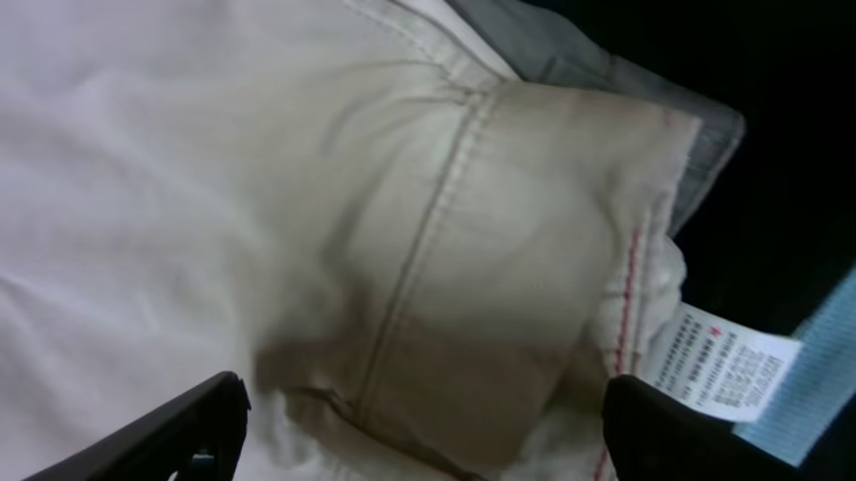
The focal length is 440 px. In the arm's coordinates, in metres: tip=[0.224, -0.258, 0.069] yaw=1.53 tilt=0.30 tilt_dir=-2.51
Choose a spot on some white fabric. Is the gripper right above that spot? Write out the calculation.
White fabric: at (318, 213)
Spot straight below the gripper: (432, 373)
Error right in the image: about -0.030 m
Error up in the image: about 0.038 m
Image right, in the arm's axes = (cos(yaw), sin(yaw)) = (cos(1.53), sin(1.53)) = (0.041, 0.999)
Image up, in the arm's axes = (-sin(yaw), cos(yaw)) = (-0.999, 0.041)
Move = error right * image right + error up * image up = -0.030 * (0.041, 0.999) + 0.038 * (-0.999, 0.041) = (-0.039, -0.028) m
Target = tip + move = (0.224, -0.258) + (-0.039, -0.028) = (0.185, -0.286) m
Length of the move = sqrt((-0.039)^2 + (-0.028)^2) = 0.048 m
Lined up (within 0.02 m)? 0.048 >= 0.02, so no
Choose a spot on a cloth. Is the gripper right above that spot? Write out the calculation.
Cloth: at (551, 54)
Spot straight below the gripper: (432, 373)
Error right in the image: about 0.024 m
Error up in the image: about 0.075 m
Image right, in the arm's axes = (cos(yaw), sin(yaw)) = (cos(1.53), sin(1.53)) = (0.041, 0.999)
Image up, in the arm's axes = (-sin(yaw), cos(yaw)) = (-0.999, 0.041)
Move = error right * image right + error up * image up = 0.024 * (0.041, 0.999) + 0.075 * (-0.999, 0.041) = (-0.074, 0.027) m
Target = tip + move = (0.224, -0.258) + (-0.074, 0.027) = (0.150, -0.231) m
Length of the move = sqrt((-0.074)^2 + 0.027^2) = 0.079 m
Lined up (within 0.02 m)? 0.079 >= 0.02, so no
